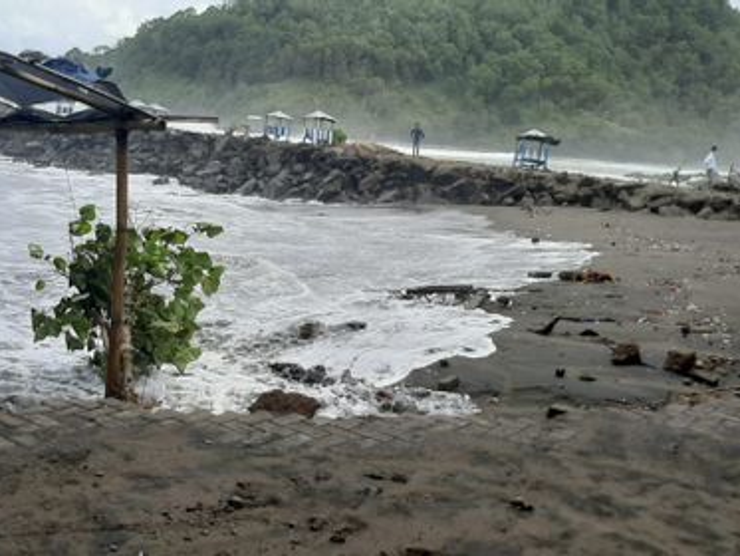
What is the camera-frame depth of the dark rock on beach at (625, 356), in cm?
711.9
